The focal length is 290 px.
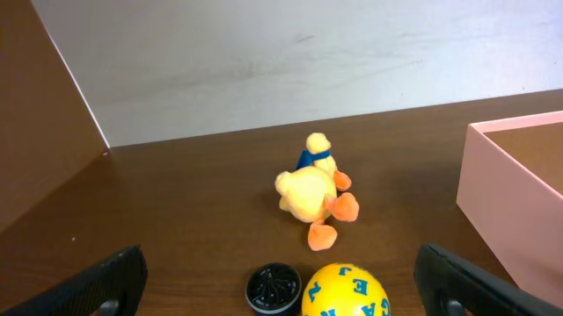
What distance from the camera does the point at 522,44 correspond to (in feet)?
1.688

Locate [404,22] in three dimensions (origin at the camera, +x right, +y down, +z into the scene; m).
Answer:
(0.222, -0.249, 0.517)

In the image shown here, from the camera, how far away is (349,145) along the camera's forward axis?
0.507 meters

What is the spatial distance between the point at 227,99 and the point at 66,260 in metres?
0.403

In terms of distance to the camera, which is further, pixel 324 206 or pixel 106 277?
pixel 324 206

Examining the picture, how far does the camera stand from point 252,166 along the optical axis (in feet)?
1.658

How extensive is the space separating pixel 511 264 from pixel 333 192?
173 millimetres

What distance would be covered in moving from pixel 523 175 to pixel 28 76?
0.786 metres

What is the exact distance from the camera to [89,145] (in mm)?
673

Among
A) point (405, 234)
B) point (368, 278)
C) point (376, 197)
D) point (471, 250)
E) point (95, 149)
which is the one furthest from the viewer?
point (95, 149)

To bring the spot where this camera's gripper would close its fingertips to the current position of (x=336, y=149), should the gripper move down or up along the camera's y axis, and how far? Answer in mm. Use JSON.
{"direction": "up", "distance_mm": 49}

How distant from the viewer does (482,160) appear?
275 mm

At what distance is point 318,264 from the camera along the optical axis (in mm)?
298

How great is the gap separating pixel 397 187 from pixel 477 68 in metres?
0.345

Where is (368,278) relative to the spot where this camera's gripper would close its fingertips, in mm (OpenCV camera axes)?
(66, 58, 122)

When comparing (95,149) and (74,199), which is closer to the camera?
(74,199)

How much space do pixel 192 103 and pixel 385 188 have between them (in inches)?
18.11

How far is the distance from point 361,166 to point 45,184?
0.606m

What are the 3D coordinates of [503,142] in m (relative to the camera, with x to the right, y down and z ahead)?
(0.228, -0.017, 0.291)

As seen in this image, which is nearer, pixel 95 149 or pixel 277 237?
pixel 277 237

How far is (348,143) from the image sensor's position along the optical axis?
511 millimetres

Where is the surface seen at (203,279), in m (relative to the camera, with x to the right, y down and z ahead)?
(-0.086, 0.132, 0.309)

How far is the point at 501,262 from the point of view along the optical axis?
0.850 ft

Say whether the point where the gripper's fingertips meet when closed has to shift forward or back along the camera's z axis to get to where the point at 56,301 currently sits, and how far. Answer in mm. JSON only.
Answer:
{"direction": "back", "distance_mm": 35}

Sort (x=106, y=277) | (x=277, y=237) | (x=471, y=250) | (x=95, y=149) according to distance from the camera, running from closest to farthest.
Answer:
(x=106, y=277)
(x=471, y=250)
(x=277, y=237)
(x=95, y=149)

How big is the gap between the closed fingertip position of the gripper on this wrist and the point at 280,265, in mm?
195

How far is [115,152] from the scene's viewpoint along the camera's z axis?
69.2cm
